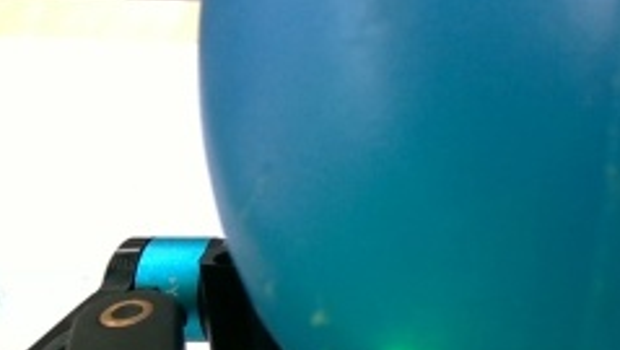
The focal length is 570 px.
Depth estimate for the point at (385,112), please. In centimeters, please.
4.6 centimeters
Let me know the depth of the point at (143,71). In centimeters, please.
36.6 centimeters
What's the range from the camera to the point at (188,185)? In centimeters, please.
27.6 centimeters
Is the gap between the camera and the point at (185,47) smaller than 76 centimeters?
yes
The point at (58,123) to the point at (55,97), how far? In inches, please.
1.1 inches
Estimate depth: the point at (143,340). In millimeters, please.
69 millimeters
